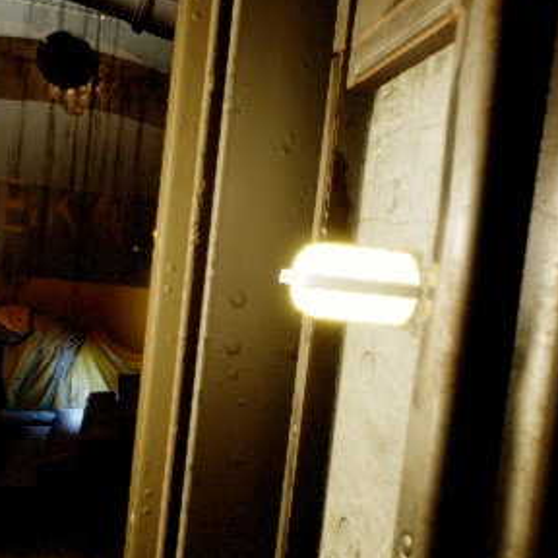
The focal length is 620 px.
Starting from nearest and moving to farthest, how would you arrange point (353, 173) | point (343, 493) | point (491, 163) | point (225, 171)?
point (491, 163), point (343, 493), point (353, 173), point (225, 171)

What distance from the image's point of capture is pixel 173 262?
302 centimetres

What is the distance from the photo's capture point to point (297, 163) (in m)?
1.32

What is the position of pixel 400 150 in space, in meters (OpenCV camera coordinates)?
(0.20, -0.21, 1.01)

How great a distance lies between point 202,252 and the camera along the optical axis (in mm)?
1708

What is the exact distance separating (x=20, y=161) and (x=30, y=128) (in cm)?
51

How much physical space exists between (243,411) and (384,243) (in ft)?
1.68

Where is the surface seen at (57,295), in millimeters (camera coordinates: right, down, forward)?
(-3413, 267, 9577)

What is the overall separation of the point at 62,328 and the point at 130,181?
8.46 ft

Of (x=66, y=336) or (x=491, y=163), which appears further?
(x=66, y=336)

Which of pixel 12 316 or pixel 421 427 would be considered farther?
pixel 12 316

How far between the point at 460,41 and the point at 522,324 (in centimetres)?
34

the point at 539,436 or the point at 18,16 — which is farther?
the point at 18,16

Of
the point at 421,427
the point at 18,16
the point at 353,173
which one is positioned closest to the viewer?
the point at 421,427

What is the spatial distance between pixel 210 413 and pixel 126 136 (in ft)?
29.7

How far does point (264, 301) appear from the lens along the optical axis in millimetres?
1314

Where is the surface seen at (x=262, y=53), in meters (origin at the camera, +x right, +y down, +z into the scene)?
(-0.03, -0.46, 1.29)

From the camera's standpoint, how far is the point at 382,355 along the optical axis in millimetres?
988

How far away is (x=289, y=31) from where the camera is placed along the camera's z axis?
1297 millimetres

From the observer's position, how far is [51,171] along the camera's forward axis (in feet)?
31.1

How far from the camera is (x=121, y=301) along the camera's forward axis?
386 inches

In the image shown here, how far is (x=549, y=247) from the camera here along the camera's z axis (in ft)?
2.13

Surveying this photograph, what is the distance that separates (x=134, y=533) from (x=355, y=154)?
255 cm
